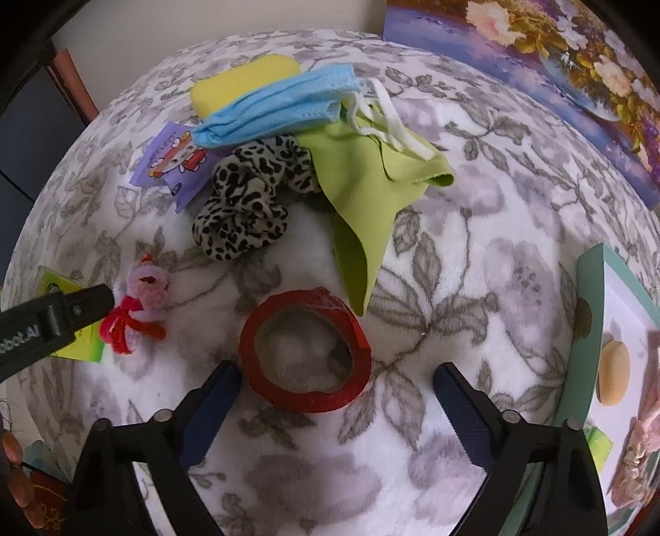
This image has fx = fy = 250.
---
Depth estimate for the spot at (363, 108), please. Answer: Approx. 0.101 m
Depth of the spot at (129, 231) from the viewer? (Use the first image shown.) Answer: Approx. 0.140 m
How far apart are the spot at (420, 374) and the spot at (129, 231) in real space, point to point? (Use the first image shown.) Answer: Approx. 0.213 m
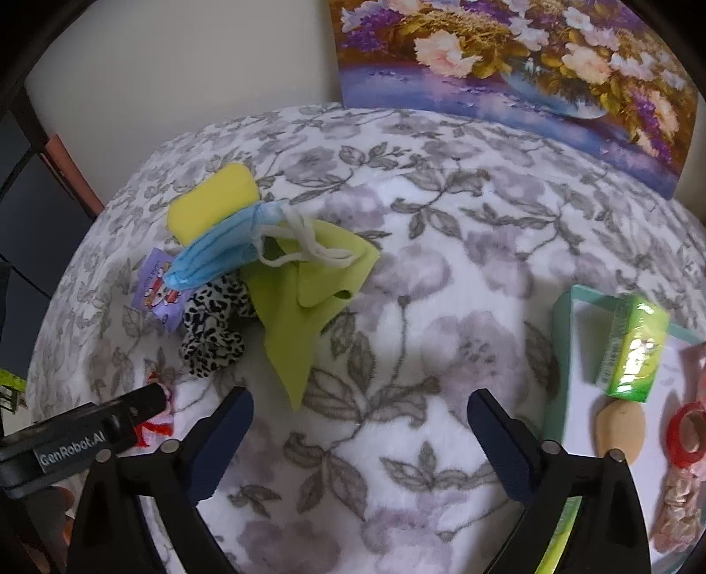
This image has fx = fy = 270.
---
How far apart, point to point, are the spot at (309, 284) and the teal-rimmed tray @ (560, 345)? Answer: Approx. 0.153 m
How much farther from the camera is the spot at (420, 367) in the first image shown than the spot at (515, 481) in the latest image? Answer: 0.052 m
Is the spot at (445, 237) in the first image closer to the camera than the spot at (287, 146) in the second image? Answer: Yes
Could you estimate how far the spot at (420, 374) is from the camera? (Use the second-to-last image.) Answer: Approx. 0.112 m
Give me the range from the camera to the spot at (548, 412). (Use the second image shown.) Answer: Approx. 0.123 m
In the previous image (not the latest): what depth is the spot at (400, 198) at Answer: Approx. 0.104 m
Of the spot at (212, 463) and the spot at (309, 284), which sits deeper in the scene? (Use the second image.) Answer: The spot at (309, 284)
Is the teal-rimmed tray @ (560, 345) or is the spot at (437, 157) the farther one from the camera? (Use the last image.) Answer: The spot at (437, 157)
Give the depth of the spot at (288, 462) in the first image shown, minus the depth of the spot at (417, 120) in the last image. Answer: -0.184 m
